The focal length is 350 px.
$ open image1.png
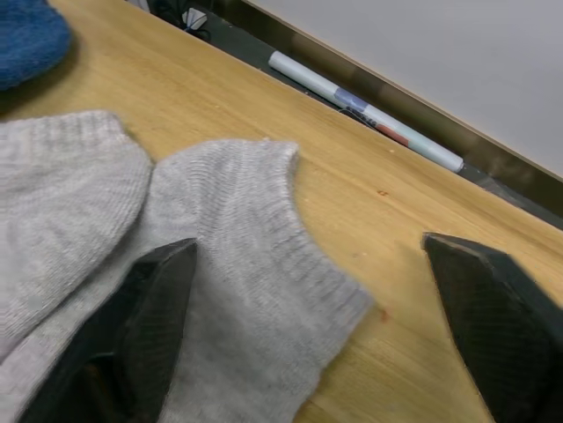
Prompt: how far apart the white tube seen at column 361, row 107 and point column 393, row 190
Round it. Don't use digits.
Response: thirty-two inches

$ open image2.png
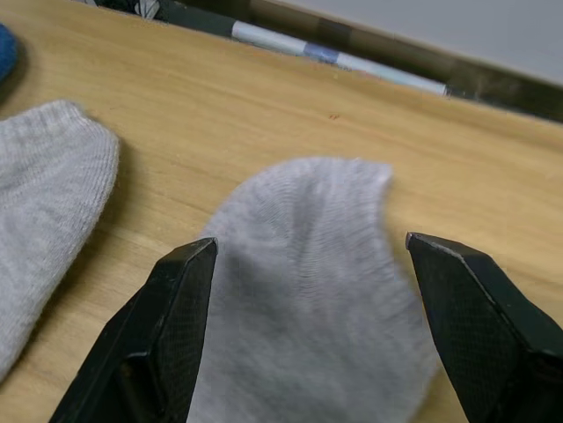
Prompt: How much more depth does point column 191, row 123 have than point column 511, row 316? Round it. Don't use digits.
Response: three inches

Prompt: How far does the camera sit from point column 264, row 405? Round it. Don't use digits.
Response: four inches

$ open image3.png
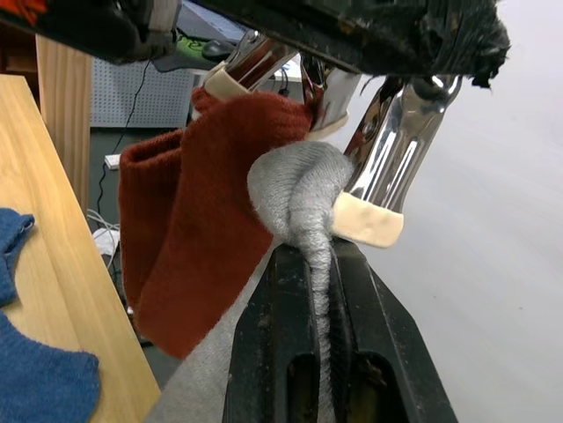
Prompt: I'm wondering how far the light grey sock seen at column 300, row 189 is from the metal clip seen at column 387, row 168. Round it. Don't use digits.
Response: one inch

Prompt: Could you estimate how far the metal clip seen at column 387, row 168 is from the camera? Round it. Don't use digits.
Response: three inches

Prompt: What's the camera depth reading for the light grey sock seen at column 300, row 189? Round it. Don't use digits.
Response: three inches

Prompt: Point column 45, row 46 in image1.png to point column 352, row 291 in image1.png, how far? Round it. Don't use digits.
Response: six inches

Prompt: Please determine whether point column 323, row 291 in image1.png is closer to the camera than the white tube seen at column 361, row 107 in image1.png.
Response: yes

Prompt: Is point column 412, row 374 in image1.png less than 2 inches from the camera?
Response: no

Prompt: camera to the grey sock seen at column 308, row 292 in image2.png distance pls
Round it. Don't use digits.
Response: four inches

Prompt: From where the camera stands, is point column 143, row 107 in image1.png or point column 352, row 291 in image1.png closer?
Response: point column 352, row 291 in image1.png

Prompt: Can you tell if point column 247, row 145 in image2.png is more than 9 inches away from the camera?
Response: no

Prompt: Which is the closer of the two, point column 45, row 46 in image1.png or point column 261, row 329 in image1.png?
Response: point column 261, row 329 in image1.png

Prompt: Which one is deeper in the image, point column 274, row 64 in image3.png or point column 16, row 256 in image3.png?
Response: point column 16, row 256 in image3.png

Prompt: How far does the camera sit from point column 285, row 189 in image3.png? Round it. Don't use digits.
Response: three inches

